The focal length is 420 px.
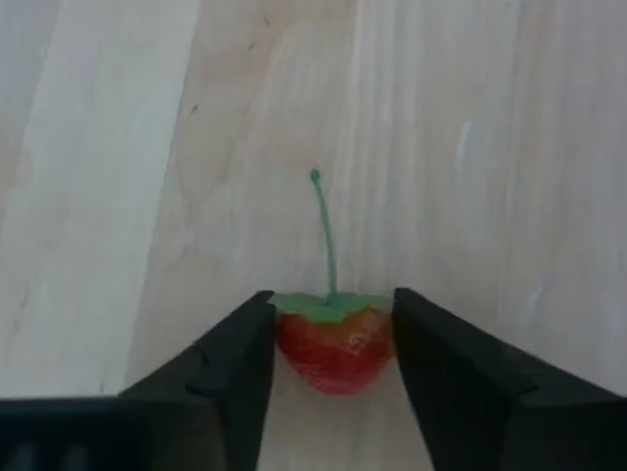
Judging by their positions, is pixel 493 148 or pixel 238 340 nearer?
pixel 238 340

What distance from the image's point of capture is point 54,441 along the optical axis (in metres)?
0.035

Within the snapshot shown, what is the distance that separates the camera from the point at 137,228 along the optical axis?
0.104m

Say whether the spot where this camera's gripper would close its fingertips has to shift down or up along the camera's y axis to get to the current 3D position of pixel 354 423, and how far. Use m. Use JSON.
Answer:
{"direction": "down", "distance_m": 0.022}

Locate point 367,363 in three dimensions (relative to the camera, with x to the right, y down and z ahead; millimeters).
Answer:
(11, 27, 89)

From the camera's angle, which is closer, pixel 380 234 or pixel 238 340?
pixel 238 340

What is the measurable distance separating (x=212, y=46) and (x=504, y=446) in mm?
105

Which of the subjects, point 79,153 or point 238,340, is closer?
point 238,340

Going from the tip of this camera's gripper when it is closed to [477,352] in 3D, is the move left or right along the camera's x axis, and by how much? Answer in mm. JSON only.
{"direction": "right", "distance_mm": 21}

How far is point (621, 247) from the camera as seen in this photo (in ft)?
0.316

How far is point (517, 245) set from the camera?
9.8 centimetres

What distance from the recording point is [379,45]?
0.343 ft

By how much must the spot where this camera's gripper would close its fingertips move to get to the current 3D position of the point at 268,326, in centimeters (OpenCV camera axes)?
(-1.6, -0.1, -2.0)

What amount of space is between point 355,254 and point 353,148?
25mm

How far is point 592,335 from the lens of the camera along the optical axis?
9.5 centimetres

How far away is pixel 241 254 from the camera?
4.00 inches

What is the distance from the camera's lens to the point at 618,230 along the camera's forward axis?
3.81 inches

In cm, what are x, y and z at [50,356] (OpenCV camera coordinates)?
(-6.3, 2.9, 9.8)

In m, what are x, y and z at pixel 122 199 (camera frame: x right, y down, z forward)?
(-0.048, -0.009, 0.105)

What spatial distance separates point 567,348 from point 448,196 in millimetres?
43

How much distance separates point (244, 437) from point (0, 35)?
0.400 feet

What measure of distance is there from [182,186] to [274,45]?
42 mm

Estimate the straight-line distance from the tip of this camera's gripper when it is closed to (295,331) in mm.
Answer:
23

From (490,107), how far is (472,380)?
65 mm

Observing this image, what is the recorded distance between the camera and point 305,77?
0.105 m
